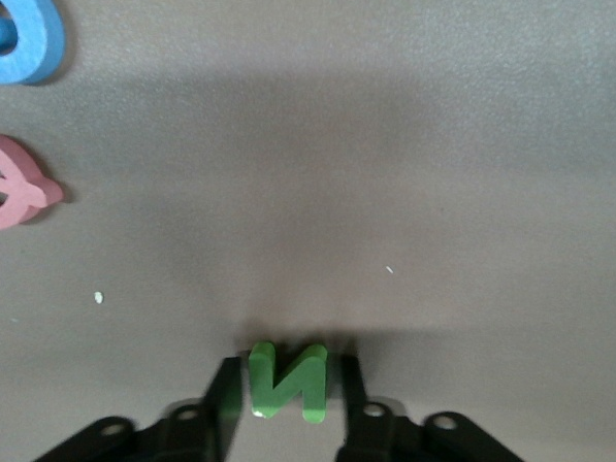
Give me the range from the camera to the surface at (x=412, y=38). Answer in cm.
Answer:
It's roughly 11.4 cm from the lens.
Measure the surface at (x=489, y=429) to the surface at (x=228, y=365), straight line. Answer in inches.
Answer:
Looks like 4.2 in.
